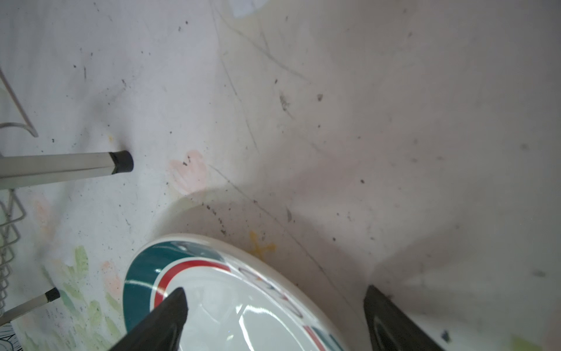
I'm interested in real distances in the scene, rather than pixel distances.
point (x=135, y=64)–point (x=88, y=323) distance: 381 mm
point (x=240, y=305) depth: 140 mm
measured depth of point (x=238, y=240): 131 mm
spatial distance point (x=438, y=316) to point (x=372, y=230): 46 mm
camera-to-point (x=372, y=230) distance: 94 mm
